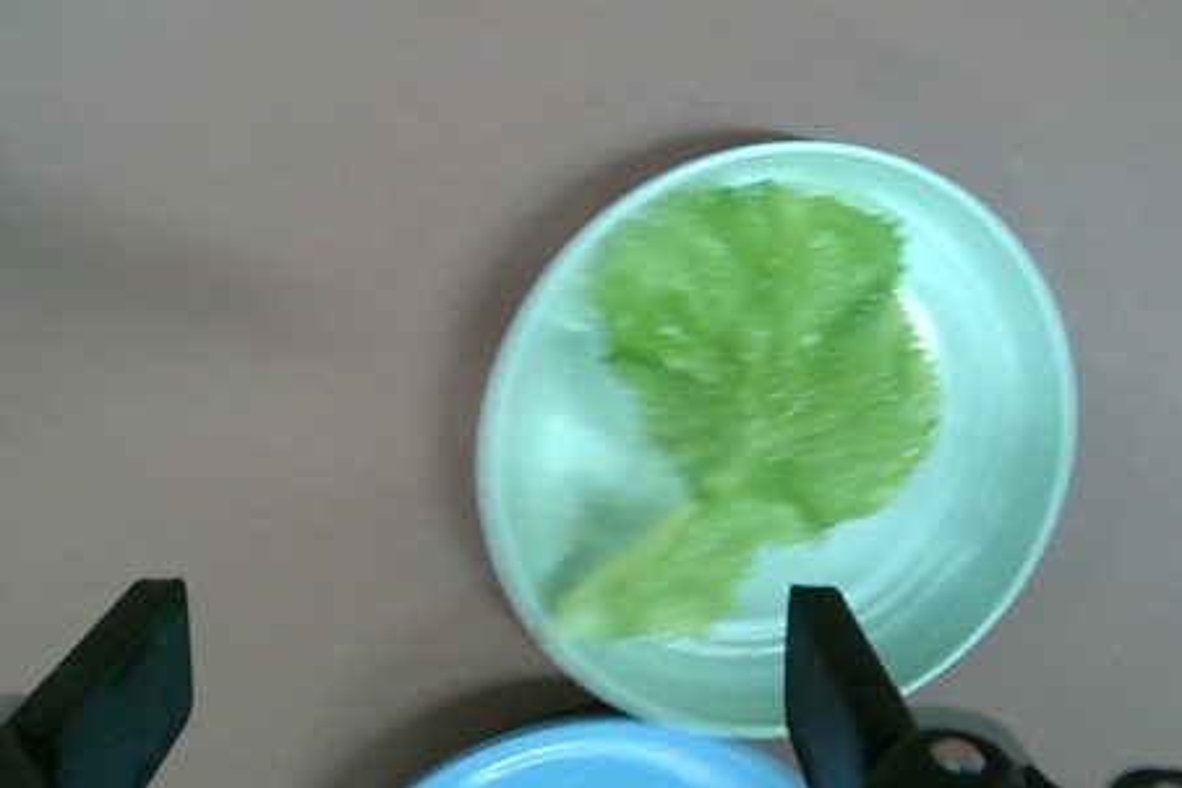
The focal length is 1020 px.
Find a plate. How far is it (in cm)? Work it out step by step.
Position in the image: (927, 572)
Opposite edges: (484, 529), (1064, 339)
Span in the image = sqrt((1064 - 484)^2 + (529 - 339)^2) = 610 px
Physical span: about 19.7 cm
Depth = focal length * physical span / span in the image = 1020 * 19.7 / 610 = 32.9 cm
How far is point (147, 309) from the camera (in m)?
0.31
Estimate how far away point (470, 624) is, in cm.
34.1
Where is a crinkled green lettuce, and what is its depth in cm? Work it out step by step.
Position in the image: (778, 371)
Opposite edges: (737, 590), (783, 186)
Span in the image = sqrt((783 - 737)^2 + (590 - 186)^2) = 407 px
Physical span: about 13.5 cm
Depth = focal length * physical span / span in the image = 1020 * 13.5 / 407 = 33.8 cm
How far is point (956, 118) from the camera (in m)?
0.34
